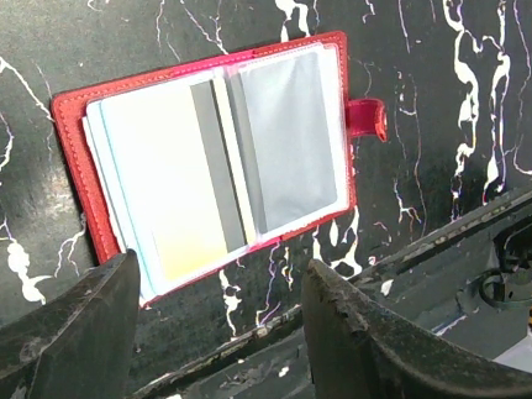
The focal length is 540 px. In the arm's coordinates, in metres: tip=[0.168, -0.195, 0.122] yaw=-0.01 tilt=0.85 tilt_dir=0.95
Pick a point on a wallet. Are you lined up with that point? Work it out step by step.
Wallet: at (206, 142)
Spot straight below the gripper: (91, 199)
Offset right in the picture: about 0.056 m
Offset up in the picture: about 0.022 m
Picture right, in the arm's axes = (cos(yaw), sin(yaw)) = (cos(-0.01), sin(-0.01)) = (1.000, -0.010)
Picture up, in the arm's axes = (-sin(yaw), cos(yaw)) = (0.010, 1.000)
Move = offset right * picture right + offset up * picture up = 0.056 * (1.000, -0.010) + 0.022 * (0.010, 1.000) = (0.056, 0.021) m
Goal = tip + move = (0.168, -0.195) + (0.056, 0.021) = (0.224, -0.174) m
Length of the move = sqrt(0.056^2 + 0.021^2) = 0.060 m
Lined up (within 0.02 m)? 0.060 >= 0.02, so no
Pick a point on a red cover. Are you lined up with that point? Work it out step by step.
Red cover: at (363, 111)
Spot straight below the gripper: (91, 199)
Offset right in the picture: about 0.155 m
Offset up in the picture: about 0.034 m
Picture right, in the arm's axes = (cos(yaw), sin(yaw)) = (cos(-0.01), sin(-0.01)) = (1.000, -0.010)
Picture up, in the arm's axes = (-sin(yaw), cos(yaw)) = (0.010, 1.000)
Move = offset right * picture right + offset up * picture up = 0.155 * (1.000, -0.010) + 0.034 * (0.010, 1.000) = (0.155, 0.032) m
Goal = tip + move = (0.168, -0.195) + (0.155, 0.032) = (0.323, -0.163) m
Length of the move = sqrt(0.155^2 + 0.032^2) = 0.158 m
Lined up (within 0.02 m)? 0.158 >= 0.02, so no
